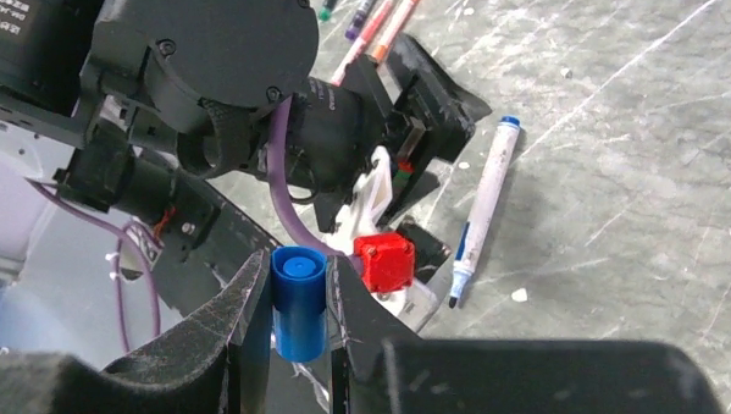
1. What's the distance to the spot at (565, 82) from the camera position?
14.9 inches
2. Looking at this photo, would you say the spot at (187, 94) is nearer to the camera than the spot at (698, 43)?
yes
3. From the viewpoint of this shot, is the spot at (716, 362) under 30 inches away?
yes
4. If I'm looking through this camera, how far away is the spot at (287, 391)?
16.3 inches
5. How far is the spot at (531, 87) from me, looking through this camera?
15.4 inches
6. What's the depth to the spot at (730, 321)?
11.1 inches
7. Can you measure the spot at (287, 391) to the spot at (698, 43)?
14.5 inches
